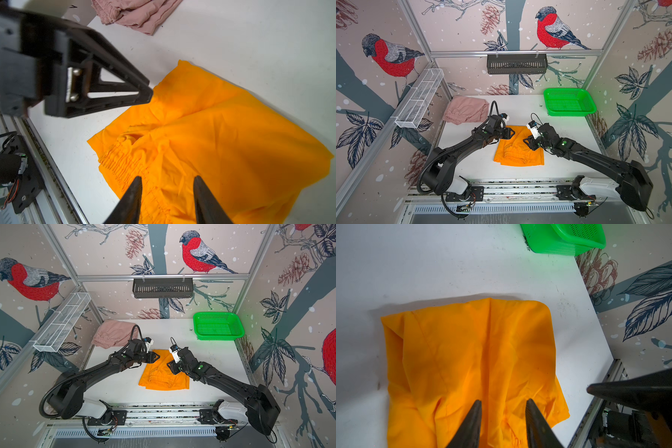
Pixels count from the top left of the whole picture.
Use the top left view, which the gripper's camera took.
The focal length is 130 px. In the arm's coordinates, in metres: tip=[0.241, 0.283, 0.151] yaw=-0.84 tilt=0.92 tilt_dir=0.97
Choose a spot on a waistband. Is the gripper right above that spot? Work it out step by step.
Waistband: pixel (123, 166)
Where the gripper would land: (185, 176)
Error right in the image: about -0.099 m
Error up in the image: about 0.012 m
Image right, in the arm's axes = (cos(yaw), sin(yaw)) = (cos(-0.84), sin(-0.84)) = (0.667, -0.745)
Image up, in the arm's axes = (-sin(yaw), cos(yaw)) = (0.745, 0.667)
Move = error right * image right + error up * image up = -0.099 * (0.667, -0.745) + 0.012 * (0.745, 0.667) = (-0.057, 0.082) m
Target = tip + move = (0.241, 0.283) + (-0.057, 0.082) = (0.184, 0.365) m
Distance to move = sqrt((-0.057)^2 + 0.082^2) = 0.100 m
Lined up (within 0.02 m)? 0.100 >= 0.02, so no
